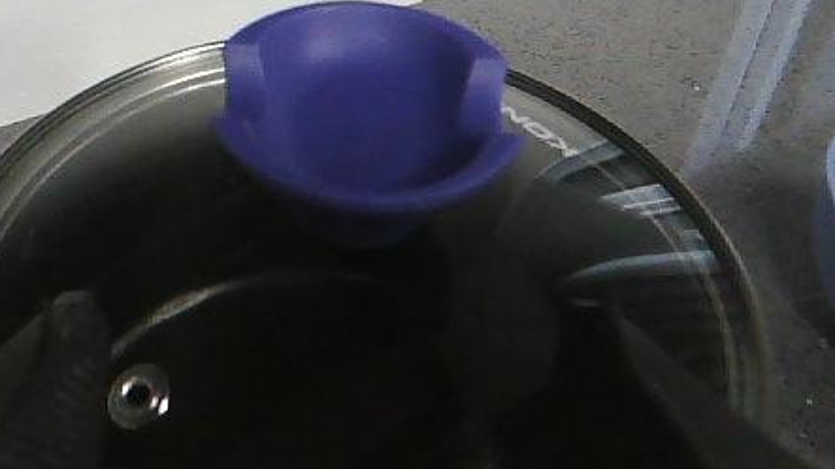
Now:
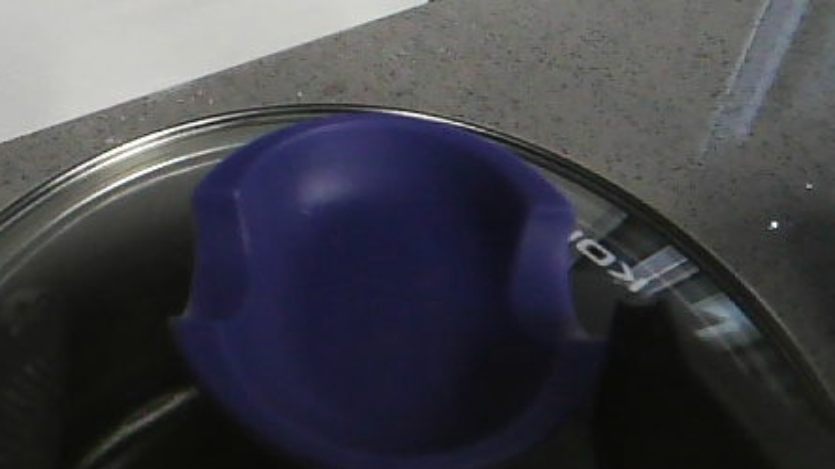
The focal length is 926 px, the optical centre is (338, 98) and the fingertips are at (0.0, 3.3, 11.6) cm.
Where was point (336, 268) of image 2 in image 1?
[325, 100]
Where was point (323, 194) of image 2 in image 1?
[318, 53]
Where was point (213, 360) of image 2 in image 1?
[243, 142]
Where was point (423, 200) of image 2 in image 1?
[393, 59]
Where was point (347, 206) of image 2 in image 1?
[340, 66]
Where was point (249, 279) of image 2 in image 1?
[267, 104]
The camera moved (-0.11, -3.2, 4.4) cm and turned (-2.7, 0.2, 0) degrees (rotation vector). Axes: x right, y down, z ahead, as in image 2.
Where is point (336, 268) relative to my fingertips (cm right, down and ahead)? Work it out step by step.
In image 1: (325, 100)
Lens distortion: small
Corrected for the turn = (325, 100) rotated by (2.7, -0.2, 0) degrees = (322, 56)
Parallax in y = 56 − 268 = -212 px
Pixels from centre = 56 − 98 = -42 px
Depth = (focal length × move down − pixels from centre × move ahead) ÷ parallax = (926 × (-3.2) − (-42) × 4.4) ÷ (-212) = (-2963.2 − (-184.8)) ÷ (-212) = -2778.4 ÷ (-212) = 13.1 cm
Right of the camera = (x − centre x) × depth ÷ focal length = (336 − 338) × 13.1 ÷ 926 = 0.0 cm
Down from the camera = (y − centre y) × depth ÷ focal length = (268 − 98) × 13.1 ÷ 926 = 2.4 cm
From the fingertips = (right, down, depth) − fingertips = (0.0, 2.4, 13.1) − (0.0, 3.3, 11.6) = (0.0, -0.9, 1.5) cm
If I closed now, would that point be between the fingertips? no
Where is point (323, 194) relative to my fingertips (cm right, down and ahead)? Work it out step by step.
In image 1: (318, 53)
Lens distortion: small
Corrected for the turn = (318, 53) rotated by (2.7, -0.2, 0) degrees = (315, 9)
Parallax in y = 9 − 194 = -185 px
Pixels from centre = 9 − 98 = -89 px
Depth = (focal length × move down − pixels from centre × move ahead) ÷ parallax = (926 × (-3.2) − (-89) × 4.4) ÷ (-185) = (-2963.2 − (-391.6)) ÷ (-185) = -2571.6 ÷ (-185) = 13.9 cm
Right of the camera = (x − centre x) × depth ÷ focal length = (323 − 338) × 13.9 ÷ 926 = -0.2 cm
Down from the camera = (y − centre y) × depth ÷ focal length = (194 − 98) × 13.9 ÷ 926 = 1.4 cm
From the fingertips = (right, down, depth) − fingertips = (-0.2, 1.4, 13.9) − (0.0, 3.3, 11.6) = (-0.2, -1.9, 2.3) cm
If I closed now, would that point be between the fingertips? no
